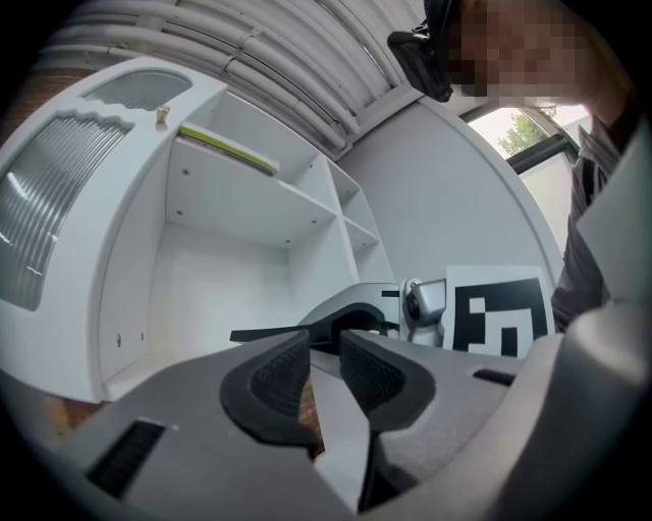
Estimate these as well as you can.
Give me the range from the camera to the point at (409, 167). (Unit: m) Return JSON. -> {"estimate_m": 0.900}
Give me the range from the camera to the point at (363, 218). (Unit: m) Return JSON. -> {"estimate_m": 0.690}
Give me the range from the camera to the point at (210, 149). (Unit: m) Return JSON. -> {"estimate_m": 0.182}
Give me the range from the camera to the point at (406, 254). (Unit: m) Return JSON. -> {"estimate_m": 0.845}
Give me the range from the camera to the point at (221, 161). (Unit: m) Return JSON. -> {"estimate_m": 0.202}
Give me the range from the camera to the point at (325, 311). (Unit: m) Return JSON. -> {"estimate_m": 0.147}
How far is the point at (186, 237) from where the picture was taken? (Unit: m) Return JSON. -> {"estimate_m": 0.309}
